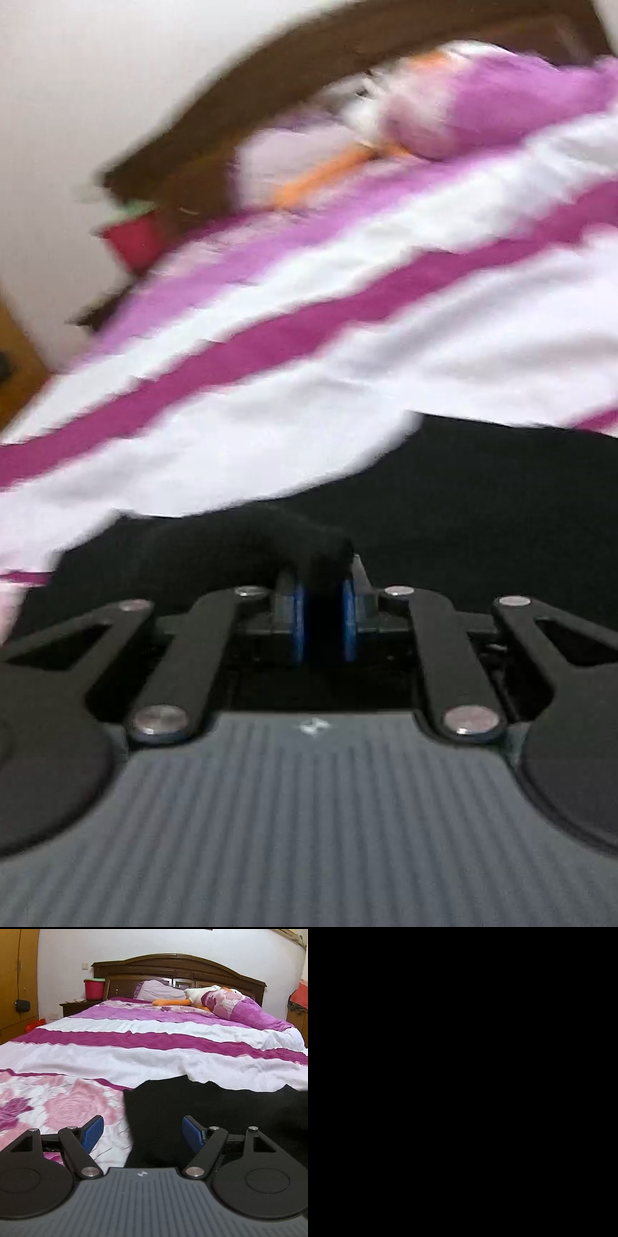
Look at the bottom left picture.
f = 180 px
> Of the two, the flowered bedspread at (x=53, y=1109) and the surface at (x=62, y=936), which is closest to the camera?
the flowered bedspread at (x=53, y=1109)
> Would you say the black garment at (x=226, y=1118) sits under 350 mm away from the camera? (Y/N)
Y
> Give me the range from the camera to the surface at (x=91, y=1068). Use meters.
roughly 0.345 m
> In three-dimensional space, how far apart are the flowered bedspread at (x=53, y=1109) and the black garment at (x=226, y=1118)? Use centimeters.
roughly 26.5 cm
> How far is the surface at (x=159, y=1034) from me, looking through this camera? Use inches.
roughly 24.3 in
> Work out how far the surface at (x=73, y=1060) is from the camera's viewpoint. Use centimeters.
roughly 37.6 cm
